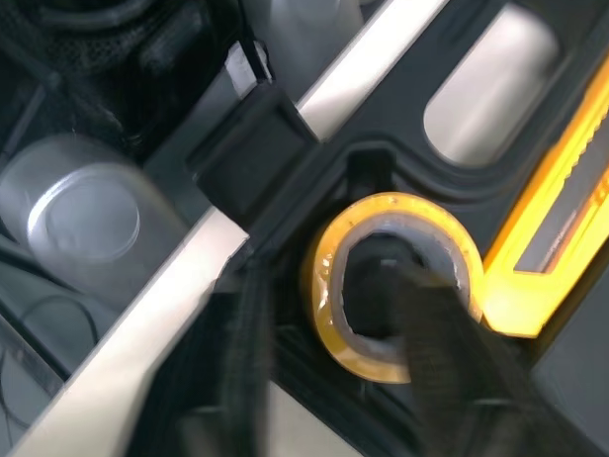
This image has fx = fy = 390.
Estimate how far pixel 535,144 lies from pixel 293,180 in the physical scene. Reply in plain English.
Measured in 3D, the distance from pixel 293,180 to pixel 535,144 is 0.078 metres.
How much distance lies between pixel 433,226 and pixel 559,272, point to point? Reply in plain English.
Measured in 3D, the distance from pixel 433,226 to pixel 559,272 is 0.045 metres.
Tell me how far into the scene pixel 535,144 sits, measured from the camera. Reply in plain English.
Pixel 535,144 sits 0.120 metres from the camera.
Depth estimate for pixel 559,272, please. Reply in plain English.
The distance between the lens and pixel 559,272 is 0.112 metres.
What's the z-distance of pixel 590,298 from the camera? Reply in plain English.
From the lens, pixel 590,298 is about 0.112 metres away.
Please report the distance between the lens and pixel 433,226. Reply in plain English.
Looking through the camera, pixel 433,226 is about 0.100 metres away.
